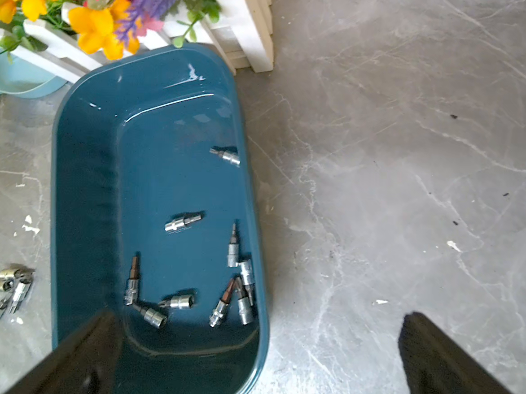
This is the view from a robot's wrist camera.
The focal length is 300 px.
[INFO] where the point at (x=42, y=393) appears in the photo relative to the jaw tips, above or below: below
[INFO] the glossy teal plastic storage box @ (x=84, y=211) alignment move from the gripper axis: 15 cm to the left, 8 cm down
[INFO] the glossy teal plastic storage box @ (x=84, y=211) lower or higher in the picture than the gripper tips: higher
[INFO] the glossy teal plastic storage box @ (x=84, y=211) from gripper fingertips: 23 cm
